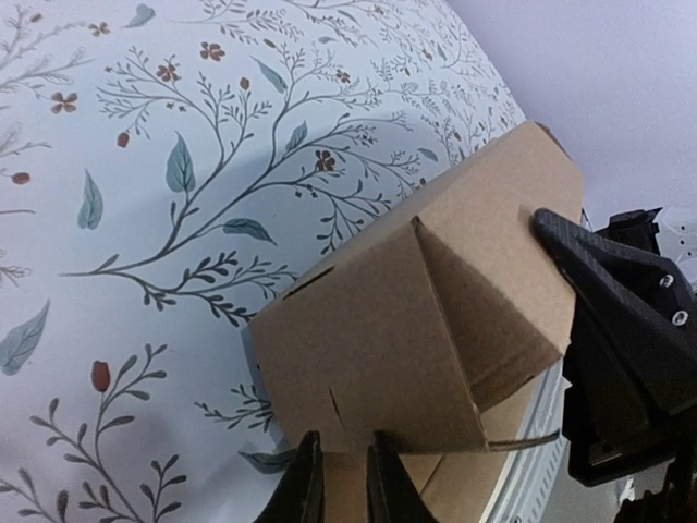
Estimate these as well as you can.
How far am I from the plain brown paper box at [422, 326], measured at the fingertips?
roughly 4.1 cm
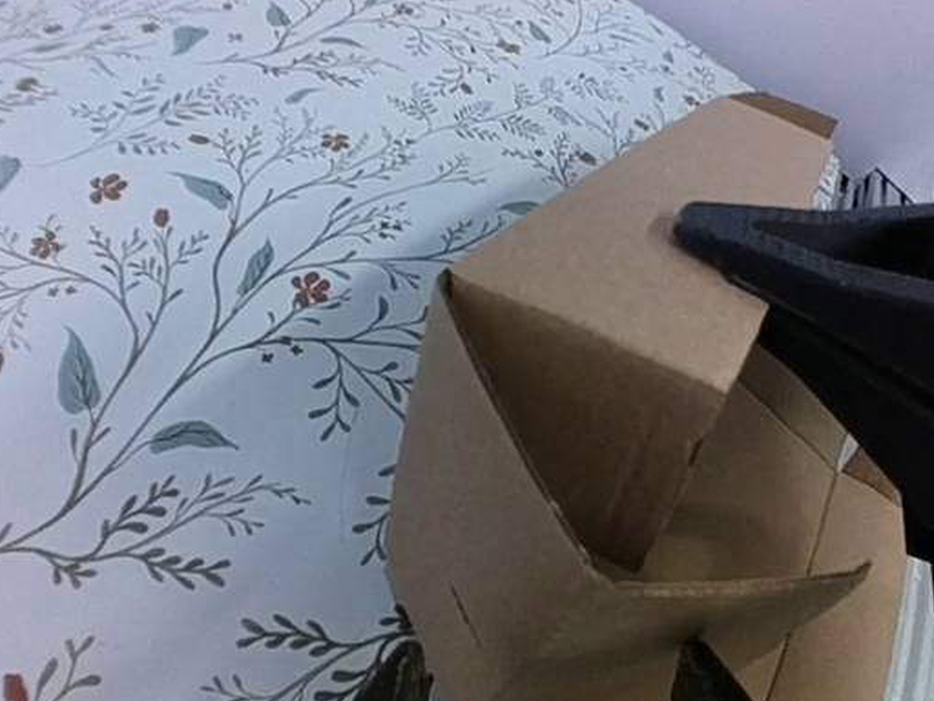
How far am I from the plain brown paper box at [553, 575], measured at the fingertips?
roughly 2.2 cm
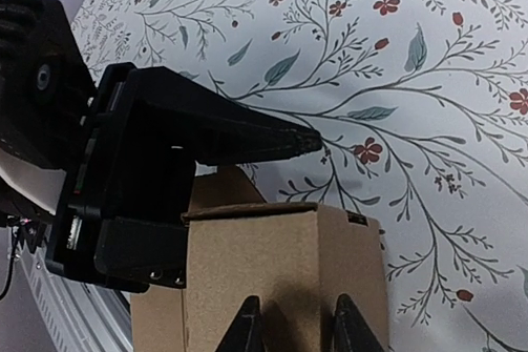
How far am I from the plain brown paper box at [296, 255], measured at the fingertips?
roughly 1.6 cm
